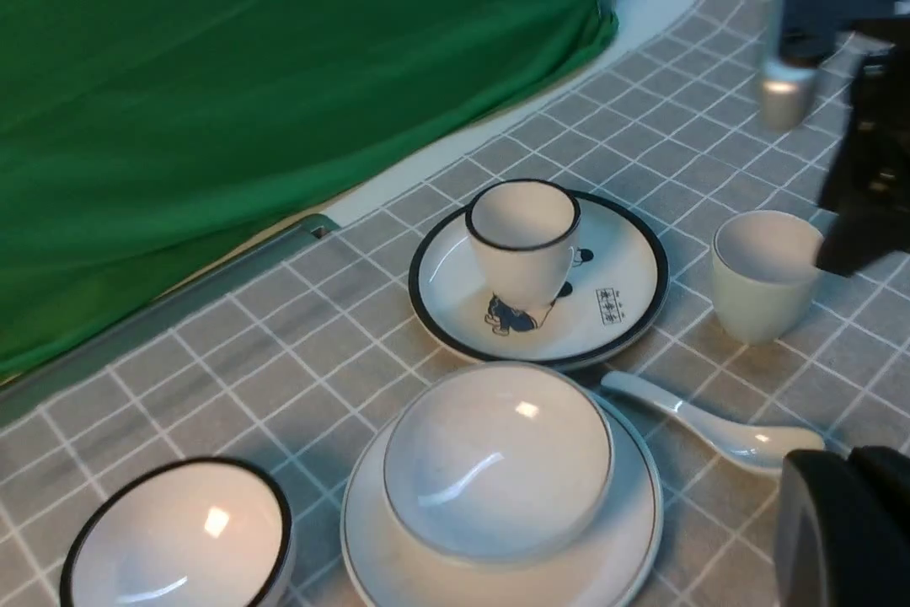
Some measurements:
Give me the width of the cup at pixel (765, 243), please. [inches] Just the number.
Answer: 2.5
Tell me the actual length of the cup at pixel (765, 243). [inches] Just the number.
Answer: 3.5
